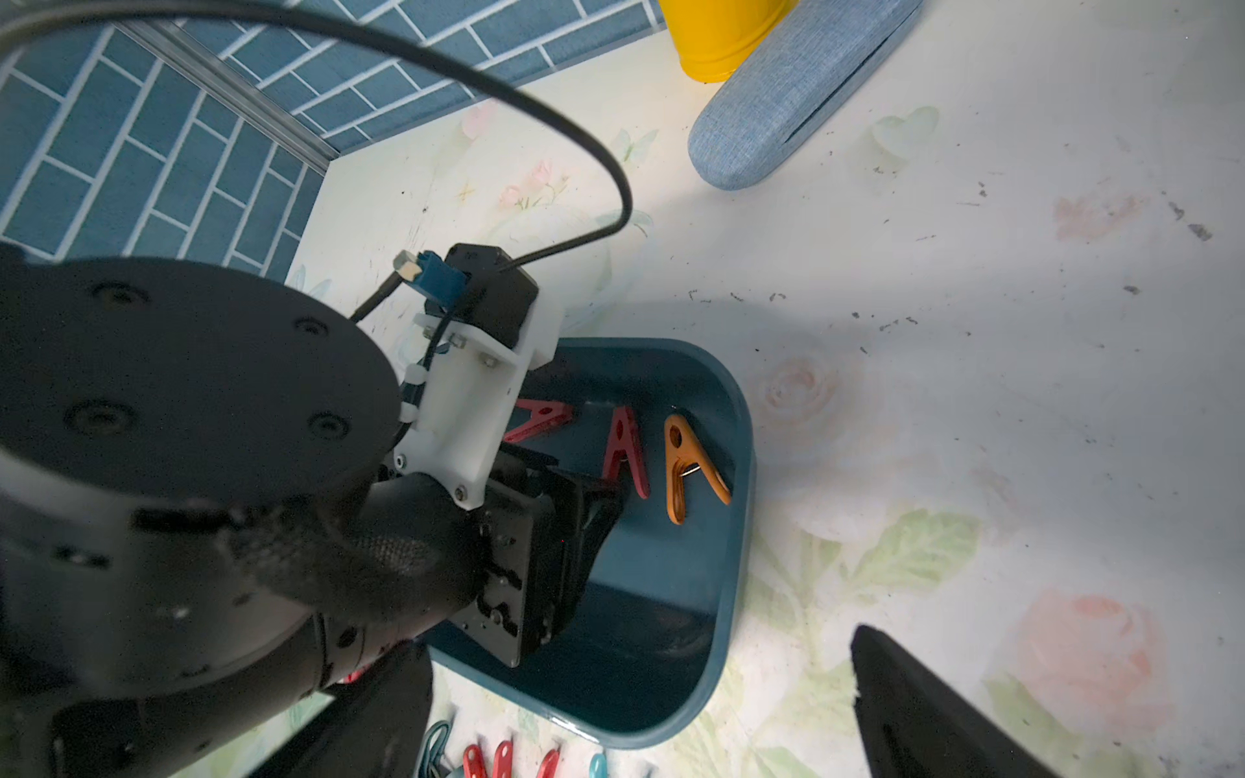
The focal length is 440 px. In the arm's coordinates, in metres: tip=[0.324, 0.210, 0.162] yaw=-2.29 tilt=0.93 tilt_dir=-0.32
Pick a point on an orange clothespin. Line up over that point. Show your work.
Orange clothespin: pixel (685, 452)
Where the gripper would land: (735, 624)
Gap right in the image ≈ -0.034 m
Gap up in the image ≈ 0.079 m
Image right, in the arm's axes = (cos(yaw), sin(yaw)) = (cos(-2.29), sin(-2.29)) = (-0.659, -0.752)
Image up, in the arm's axes = (-sin(yaw), cos(yaw)) = (0.752, -0.659)
Move = gap right * image right + gap up * image up = -0.034 * (-0.659, -0.752) + 0.079 * (0.752, -0.659) = (0.082, -0.026) m
New position = tip + move = (0.324, 0.210) + (0.082, -0.026) = (0.406, 0.184) m
Length of the move = sqrt(0.082^2 + (-0.026)^2) = 0.086 m
Lined up before the move (within 0.02 m)? 0.086 >= 0.02, so no
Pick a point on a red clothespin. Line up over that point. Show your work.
Red clothespin: pixel (624, 430)
Where the gripper would land: (735, 624)
Gap right in the image ≈ -0.074 m
Gap up in the image ≈ 0.096 m
Image right, in the arm's axes = (cos(yaw), sin(yaw)) = (cos(-2.29), sin(-2.29)) = (-0.659, -0.752)
Image up, in the arm's axes = (-sin(yaw), cos(yaw)) = (0.752, -0.659)
Move = gap right * image right + gap up * image up = -0.074 * (-0.659, -0.752) + 0.096 * (0.752, -0.659) = (0.121, -0.008) m
New position = tip + move = (0.324, 0.210) + (0.121, -0.008) = (0.445, 0.202) m
Length of the move = sqrt(0.121^2 + (-0.008)^2) = 0.121 m
Lined up before the move (within 0.02 m)? 0.121 >= 0.02, so no
